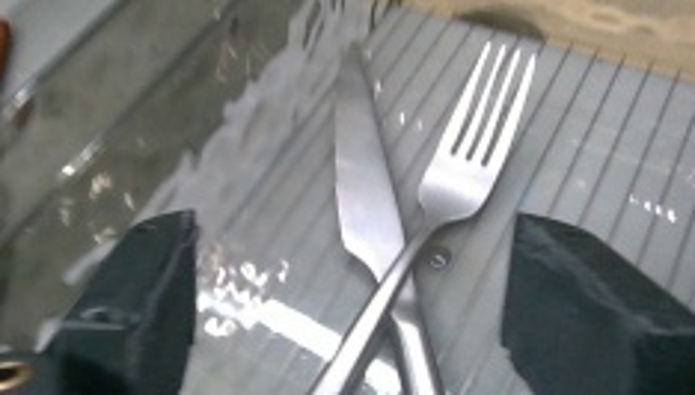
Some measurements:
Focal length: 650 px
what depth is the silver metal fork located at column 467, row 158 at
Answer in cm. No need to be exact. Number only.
24
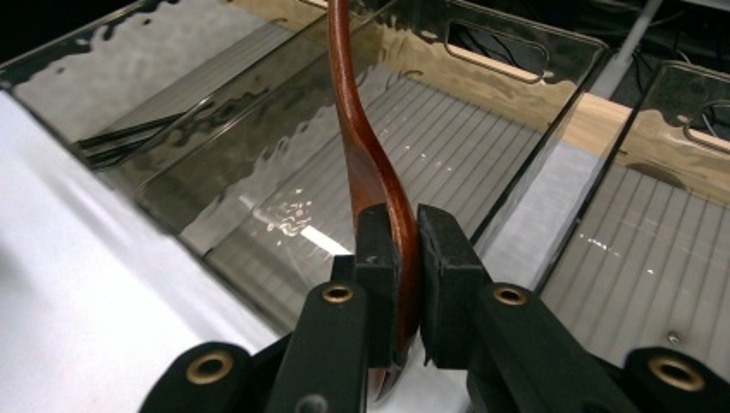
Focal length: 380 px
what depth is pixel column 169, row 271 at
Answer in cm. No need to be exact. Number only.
25
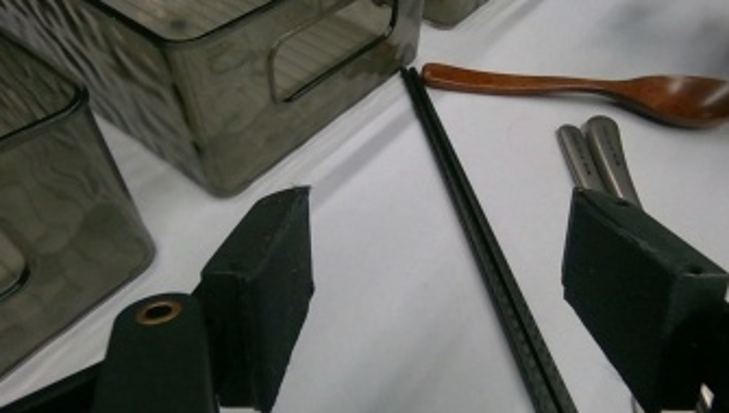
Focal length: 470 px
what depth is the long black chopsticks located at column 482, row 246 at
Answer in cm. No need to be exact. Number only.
19
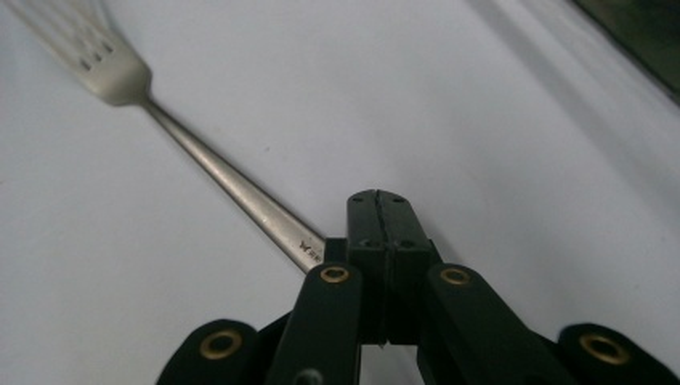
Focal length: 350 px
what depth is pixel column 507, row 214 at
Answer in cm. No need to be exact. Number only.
11
